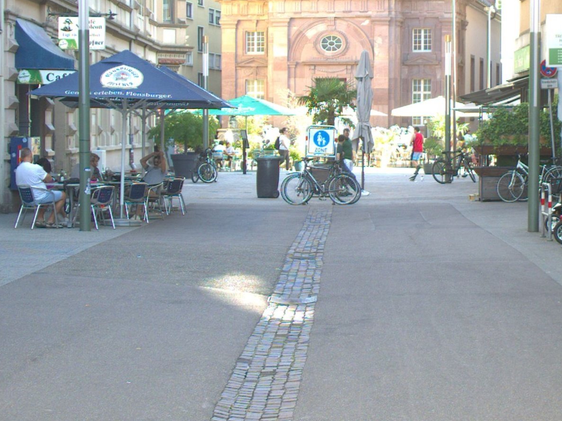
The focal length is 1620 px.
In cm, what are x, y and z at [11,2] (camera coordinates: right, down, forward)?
(-481, -370, 2898)

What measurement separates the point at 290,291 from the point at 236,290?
2.25ft

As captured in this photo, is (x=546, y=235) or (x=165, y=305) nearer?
(x=165, y=305)

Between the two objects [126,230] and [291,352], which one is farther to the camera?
[126,230]

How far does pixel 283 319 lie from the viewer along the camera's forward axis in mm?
14803

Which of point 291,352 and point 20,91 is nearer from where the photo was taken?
point 291,352

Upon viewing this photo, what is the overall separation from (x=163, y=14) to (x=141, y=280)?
3663 cm

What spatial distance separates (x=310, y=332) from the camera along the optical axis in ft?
46.1

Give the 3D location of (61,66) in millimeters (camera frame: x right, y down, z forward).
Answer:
(-4339, -2843, 32121)

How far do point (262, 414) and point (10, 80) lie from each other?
71.5 feet

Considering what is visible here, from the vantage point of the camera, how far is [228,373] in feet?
36.4

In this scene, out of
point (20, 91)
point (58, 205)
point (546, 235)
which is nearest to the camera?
point (546, 235)

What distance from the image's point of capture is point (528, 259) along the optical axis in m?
20.6

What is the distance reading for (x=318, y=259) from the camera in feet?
69.6

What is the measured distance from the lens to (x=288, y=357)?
12.2m

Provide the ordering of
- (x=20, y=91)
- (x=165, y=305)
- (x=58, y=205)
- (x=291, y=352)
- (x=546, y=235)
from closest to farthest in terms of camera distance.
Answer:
(x=291, y=352)
(x=165, y=305)
(x=546, y=235)
(x=58, y=205)
(x=20, y=91)

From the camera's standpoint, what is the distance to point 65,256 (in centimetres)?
2086

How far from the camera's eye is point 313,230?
27.8 m

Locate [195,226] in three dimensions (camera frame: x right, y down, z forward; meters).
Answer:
(-1.47, 0.28, 27.89)

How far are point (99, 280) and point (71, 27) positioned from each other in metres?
19.6

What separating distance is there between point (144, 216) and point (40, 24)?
201 inches

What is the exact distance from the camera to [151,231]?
86.3 feet

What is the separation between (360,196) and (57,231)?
1474 centimetres
